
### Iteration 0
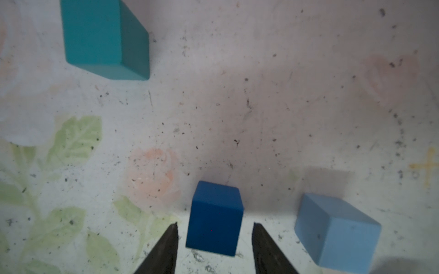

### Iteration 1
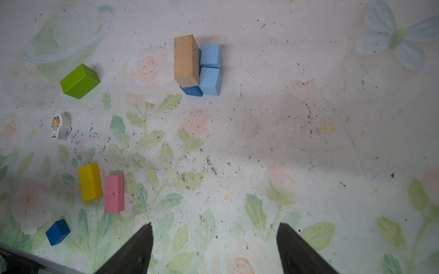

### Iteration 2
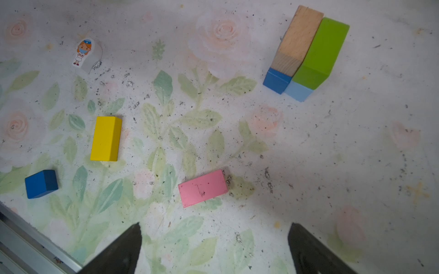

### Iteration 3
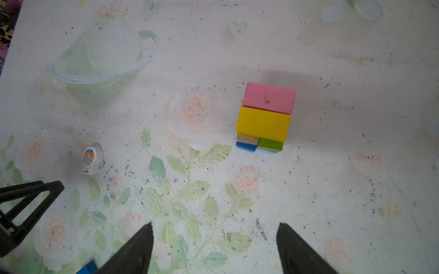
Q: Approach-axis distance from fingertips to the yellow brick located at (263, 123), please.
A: About 11.4 cm
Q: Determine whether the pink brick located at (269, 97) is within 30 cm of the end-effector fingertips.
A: Yes
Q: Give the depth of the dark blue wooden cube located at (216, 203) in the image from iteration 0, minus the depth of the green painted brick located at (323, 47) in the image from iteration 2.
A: -7.1 cm
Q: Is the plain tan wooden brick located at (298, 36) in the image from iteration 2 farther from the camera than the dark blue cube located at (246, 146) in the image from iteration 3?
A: No
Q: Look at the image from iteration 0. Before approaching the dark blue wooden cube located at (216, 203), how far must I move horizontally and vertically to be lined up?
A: Right by 0.2 cm and up by 1.8 cm
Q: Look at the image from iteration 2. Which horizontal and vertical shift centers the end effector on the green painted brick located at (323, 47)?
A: Right by 11.5 cm and up by 10.1 cm
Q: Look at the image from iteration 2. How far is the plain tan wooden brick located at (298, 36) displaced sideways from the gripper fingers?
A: Right by 9.1 cm
